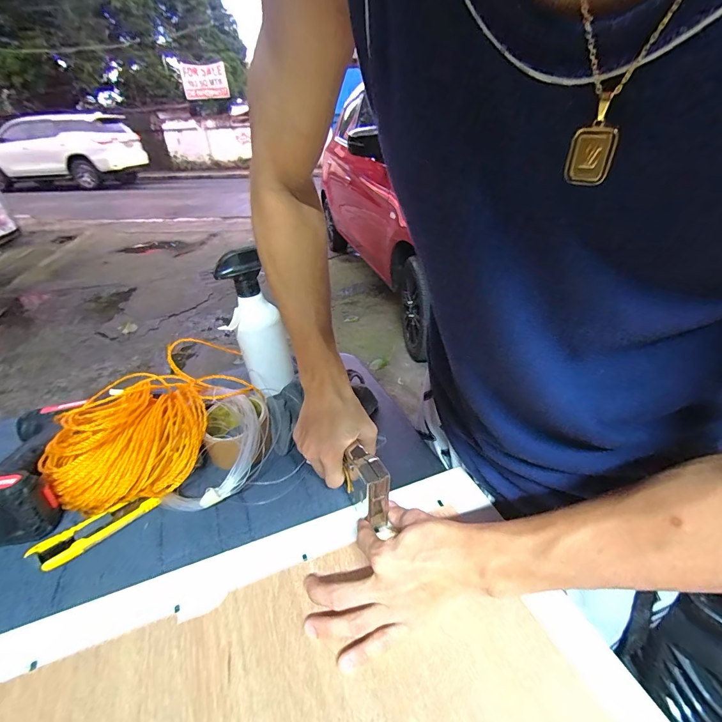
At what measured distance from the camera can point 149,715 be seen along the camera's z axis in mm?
253

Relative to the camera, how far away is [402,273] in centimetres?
211.6

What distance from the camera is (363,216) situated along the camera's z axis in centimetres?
203.9

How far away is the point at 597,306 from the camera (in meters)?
0.207

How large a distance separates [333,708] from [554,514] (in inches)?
8.24

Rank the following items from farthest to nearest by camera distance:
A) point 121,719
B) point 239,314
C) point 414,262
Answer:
point 414,262
point 239,314
point 121,719

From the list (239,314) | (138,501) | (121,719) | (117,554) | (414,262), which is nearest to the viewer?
(121,719)

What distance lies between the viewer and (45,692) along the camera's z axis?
26.5 centimetres

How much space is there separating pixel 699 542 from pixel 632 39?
0.238 metres

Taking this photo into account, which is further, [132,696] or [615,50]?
[132,696]

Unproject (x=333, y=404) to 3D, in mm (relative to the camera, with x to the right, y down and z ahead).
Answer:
(-29, 47, 381)

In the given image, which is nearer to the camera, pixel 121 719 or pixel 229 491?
pixel 121 719

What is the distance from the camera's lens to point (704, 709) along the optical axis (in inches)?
20.66

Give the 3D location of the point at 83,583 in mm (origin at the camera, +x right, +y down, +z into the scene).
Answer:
(-271, 216, 349)

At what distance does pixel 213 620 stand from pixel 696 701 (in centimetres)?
72.3

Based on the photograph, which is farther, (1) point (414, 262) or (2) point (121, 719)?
(1) point (414, 262)

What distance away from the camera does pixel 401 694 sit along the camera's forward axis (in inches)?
10.14

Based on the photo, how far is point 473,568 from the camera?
0.883 feet

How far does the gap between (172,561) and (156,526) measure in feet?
0.172

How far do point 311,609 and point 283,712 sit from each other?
6.6cm

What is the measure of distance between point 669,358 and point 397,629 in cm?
27.0

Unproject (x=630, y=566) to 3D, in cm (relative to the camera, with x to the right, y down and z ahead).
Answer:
(16.3, 12.4, 21.6)

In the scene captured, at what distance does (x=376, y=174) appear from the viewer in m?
1.870
